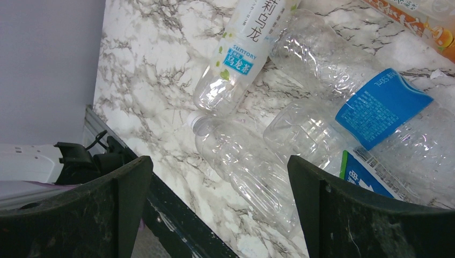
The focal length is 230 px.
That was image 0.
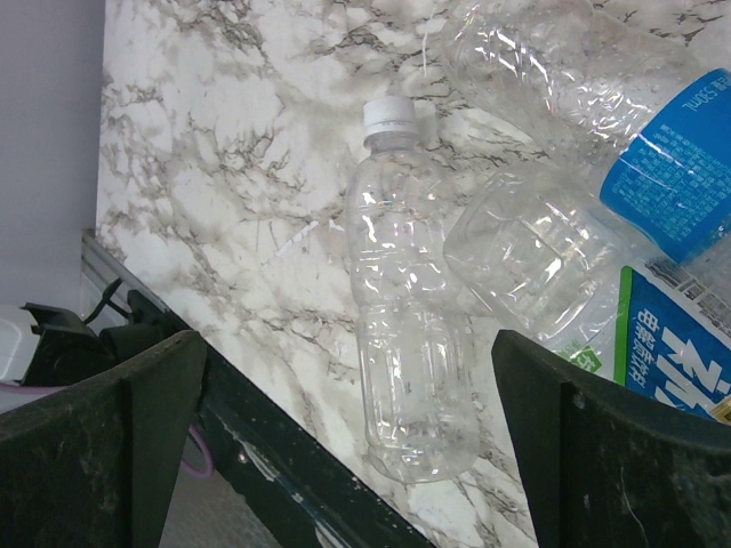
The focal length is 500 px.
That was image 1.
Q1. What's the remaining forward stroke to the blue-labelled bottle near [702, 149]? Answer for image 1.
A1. 2.0 inches more.

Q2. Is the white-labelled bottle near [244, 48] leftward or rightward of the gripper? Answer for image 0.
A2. Right for the white-labelled bottle near [244, 48].

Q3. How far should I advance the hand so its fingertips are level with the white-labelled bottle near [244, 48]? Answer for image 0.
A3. Close to 6.1 inches.

